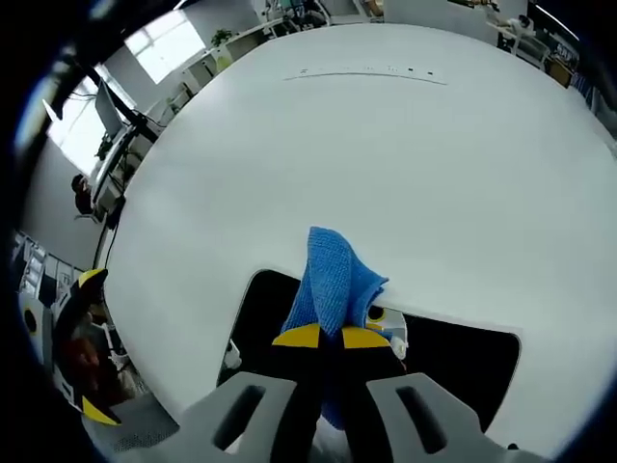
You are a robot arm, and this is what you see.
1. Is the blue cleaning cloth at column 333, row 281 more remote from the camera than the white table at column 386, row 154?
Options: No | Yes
No
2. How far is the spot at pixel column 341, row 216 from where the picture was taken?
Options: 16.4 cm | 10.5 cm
16.4 cm
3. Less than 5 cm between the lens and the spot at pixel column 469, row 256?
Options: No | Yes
No
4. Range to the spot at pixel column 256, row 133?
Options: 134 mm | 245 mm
245 mm
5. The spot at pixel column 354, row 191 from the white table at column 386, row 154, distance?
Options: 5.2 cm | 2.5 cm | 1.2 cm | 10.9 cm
5.2 cm
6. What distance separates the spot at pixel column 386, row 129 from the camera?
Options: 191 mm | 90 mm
191 mm
